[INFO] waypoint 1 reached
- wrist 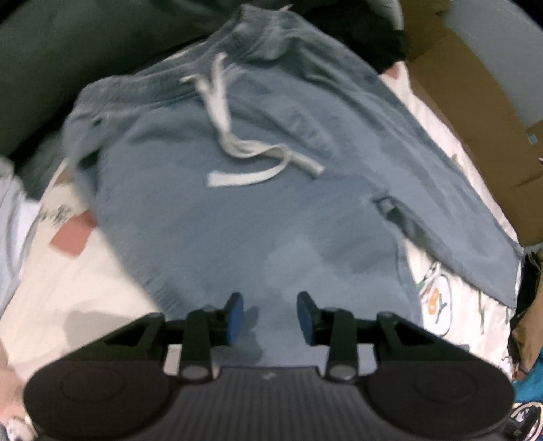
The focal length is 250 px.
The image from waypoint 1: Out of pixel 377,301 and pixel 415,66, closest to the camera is pixel 377,301.
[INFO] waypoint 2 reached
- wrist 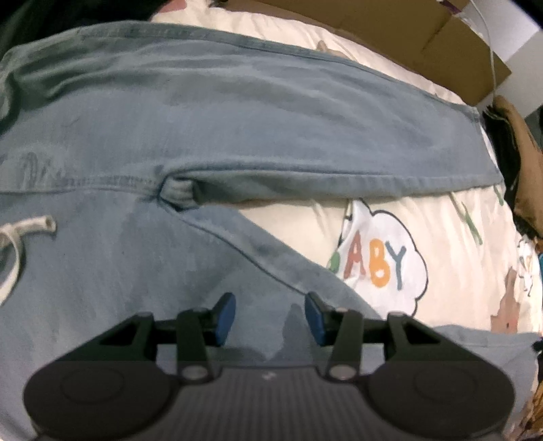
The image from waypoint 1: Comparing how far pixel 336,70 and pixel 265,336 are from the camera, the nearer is pixel 265,336.
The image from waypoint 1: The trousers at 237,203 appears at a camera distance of 26.2 cm.
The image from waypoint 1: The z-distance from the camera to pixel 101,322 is 20.4 cm.
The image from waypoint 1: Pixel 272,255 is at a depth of 26.0 cm.
